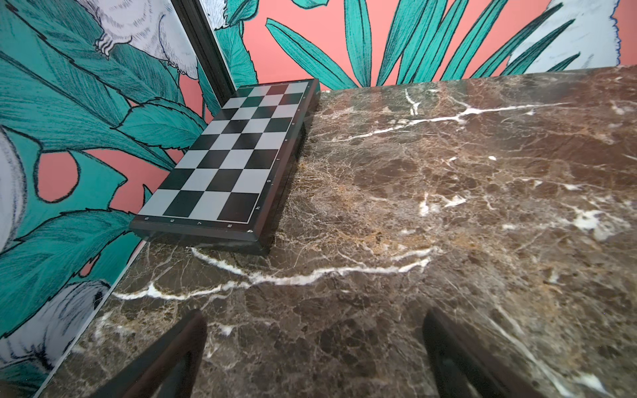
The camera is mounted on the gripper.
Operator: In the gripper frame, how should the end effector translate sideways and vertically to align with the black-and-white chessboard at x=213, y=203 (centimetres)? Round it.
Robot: Left by 10 cm, then down by 2 cm.
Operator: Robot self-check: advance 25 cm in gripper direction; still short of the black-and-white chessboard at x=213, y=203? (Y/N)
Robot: N.
